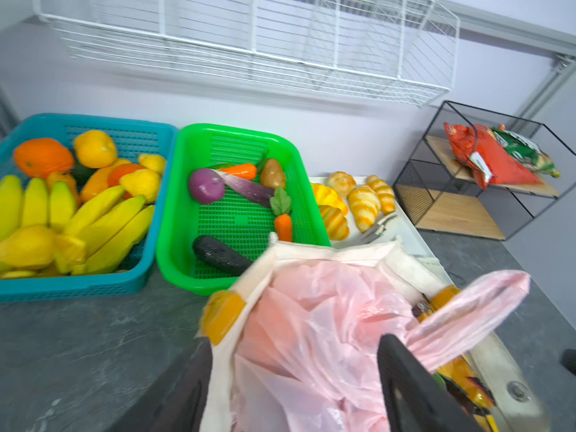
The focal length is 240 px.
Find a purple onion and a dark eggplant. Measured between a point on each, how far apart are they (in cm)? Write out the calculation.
Purple onion: at (206, 185), depth ≈ 47.7 cm
Dark eggplant: at (220, 254), depth ≈ 40.7 cm
Gap across the image ≈ 12.3 cm
Depth gap = 47.7 − 40.7 = 7.0 cm
Straight-line distance = √(gap across the image² + depth gap²) = √(12.3² + 7.0²) = 14.2 cm
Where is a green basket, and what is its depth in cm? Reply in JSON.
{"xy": [171, 231], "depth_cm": 35.0}
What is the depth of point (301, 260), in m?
0.241
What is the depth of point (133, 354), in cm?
33.7
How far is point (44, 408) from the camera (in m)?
0.287
